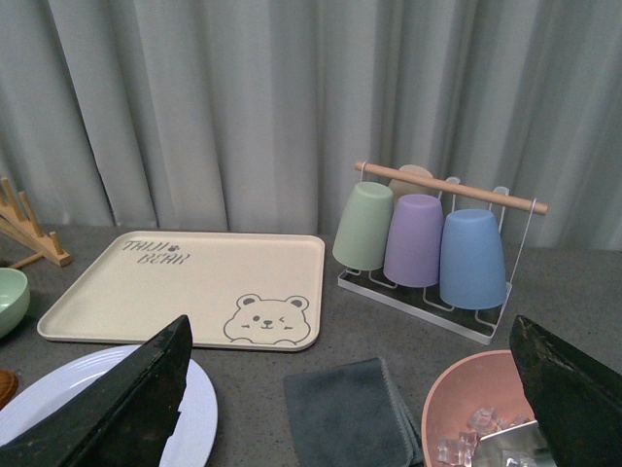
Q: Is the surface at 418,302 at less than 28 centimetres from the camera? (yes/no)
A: no
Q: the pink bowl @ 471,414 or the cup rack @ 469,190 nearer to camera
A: the pink bowl
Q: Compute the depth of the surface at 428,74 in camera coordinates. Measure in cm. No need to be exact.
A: about 61 centimetres
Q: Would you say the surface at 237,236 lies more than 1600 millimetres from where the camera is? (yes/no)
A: no
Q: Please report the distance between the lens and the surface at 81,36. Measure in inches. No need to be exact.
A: about 23 inches
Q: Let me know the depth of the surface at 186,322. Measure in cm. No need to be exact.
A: about 10 centimetres
